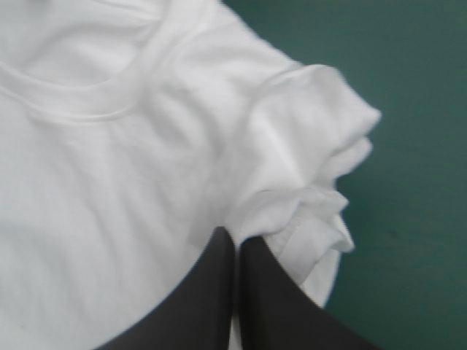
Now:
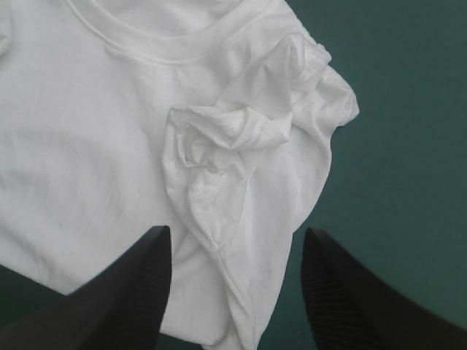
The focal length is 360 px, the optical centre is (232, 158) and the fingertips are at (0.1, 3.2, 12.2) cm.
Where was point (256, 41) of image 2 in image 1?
[190, 72]
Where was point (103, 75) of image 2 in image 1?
[29, 147]
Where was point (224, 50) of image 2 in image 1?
[153, 92]
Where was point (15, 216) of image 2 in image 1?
out of view
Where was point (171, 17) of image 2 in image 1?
[86, 60]
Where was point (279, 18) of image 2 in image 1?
[214, 35]
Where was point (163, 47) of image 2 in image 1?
[87, 100]
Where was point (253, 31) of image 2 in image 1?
[181, 61]
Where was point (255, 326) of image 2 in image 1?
out of view
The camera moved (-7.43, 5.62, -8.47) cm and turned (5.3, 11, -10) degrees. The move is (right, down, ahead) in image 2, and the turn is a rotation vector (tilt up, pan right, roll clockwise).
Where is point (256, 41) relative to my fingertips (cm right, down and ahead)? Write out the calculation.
Match in image 1: (190, 72)
Lens distortion: small
Corrected for the turn = (190, 72) rotated by (-5.3, -11, 10) degrees = (133, 92)
Disparity in x = 133 - 256 = -123 px
Pixels from centre = 133 - 232 = -99 px
Depth = (focal length * move right - pixels from centre * move ahead) / disparity = (360 * (-7.43) - (-99) * (-8.47)) / (-123) = (-2674.8 - 838.53) / (-123) = -3513.33 / (-123) = 28.6 cm
Right of the camera = (x - centre x) * depth / focal length = (256 - 232) * 28.6 / 360 = 1.9 cm
Down from the camera = (y - centre y) * depth / focal length = (41 - 158) * 28.6 / 360 = -9.3 cm
From the fingertips = (right, down, depth) - fingertips = (1.9, -9.3, 28.6) - (0.1, 3.2, 12.2) = (1.8, -12.5, 16.4) cm
Is that point where the fingertips would close? no
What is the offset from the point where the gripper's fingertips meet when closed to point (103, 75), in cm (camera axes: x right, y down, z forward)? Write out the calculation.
Match in image 1: (29, 147)
Lens distortion: small
Corrected for the turn = (29, 147) rotated by (-5.3, -11, 10) degrees = (-70, 134)
Disparity in x = -70 - 103 = -173 px
Pixels from centre = -70 - 232 = -302 px
Depth = (focal length * move right - pixels from centre * move ahead) / disparity = (360 * (-7.43) - (-302) * (-8.47)) / (-173) = (-2674.8 - 2557.94) / (-173) = -5232.74 / (-173) = 30.2 cm
Right of the camera = (x - centre x) * depth / focal length = (103 - 232) * 30.2 / 360 = -10.8 cm
Down from the camera = (y - centre y) * depth / focal length = (75 - 158) * 30.2 / 360 = -7.0 cm
From the fingertips = (right, down, depth) - fingertips = (-10.8, -7.0, 30.2) - (0.1, 3.2, 12.2) = (-10.9, -10.2, 18.0) cm
Is that point where the fingertips would close? no
